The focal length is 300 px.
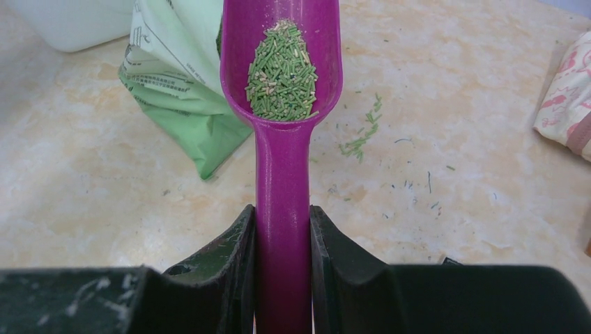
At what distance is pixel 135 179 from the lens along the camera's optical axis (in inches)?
12.51

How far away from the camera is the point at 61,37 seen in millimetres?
371

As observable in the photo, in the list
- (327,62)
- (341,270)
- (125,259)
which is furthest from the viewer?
(125,259)

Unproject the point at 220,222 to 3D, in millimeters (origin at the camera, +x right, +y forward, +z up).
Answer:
(-74, 296, -52)

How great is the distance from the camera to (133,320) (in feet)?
0.105

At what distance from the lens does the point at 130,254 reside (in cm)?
28.2

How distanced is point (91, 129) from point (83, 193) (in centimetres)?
8.3

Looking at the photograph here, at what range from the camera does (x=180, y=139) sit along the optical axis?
1.014ft

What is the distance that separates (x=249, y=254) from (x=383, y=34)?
0.410 metres

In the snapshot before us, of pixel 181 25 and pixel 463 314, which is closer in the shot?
pixel 463 314

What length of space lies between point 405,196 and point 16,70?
1.672 ft

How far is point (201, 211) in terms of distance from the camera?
300 mm

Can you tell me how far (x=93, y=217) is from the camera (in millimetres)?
299

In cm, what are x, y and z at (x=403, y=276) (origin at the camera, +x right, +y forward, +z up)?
(1.3, 3.5, -1.3)

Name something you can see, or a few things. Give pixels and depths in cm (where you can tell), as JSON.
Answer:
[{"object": "light green bag", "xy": [174, 76]}, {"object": "scoop", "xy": [282, 145], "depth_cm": 12.7}]

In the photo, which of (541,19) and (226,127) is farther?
(541,19)

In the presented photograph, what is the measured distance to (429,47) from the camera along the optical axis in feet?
1.323

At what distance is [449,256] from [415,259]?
3.4cm
